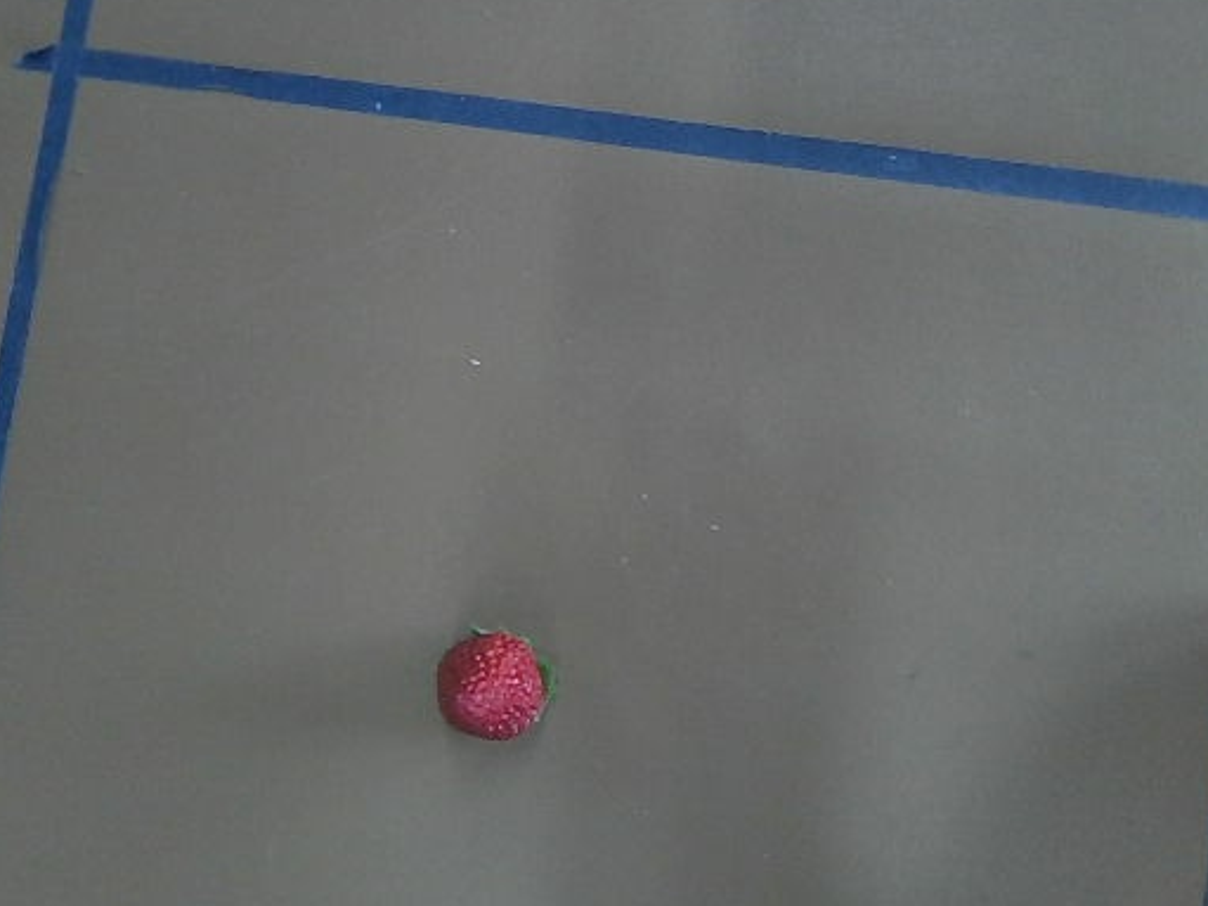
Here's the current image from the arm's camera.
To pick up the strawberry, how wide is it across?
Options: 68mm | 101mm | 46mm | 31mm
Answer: 31mm
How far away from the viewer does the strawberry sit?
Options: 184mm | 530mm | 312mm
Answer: 312mm
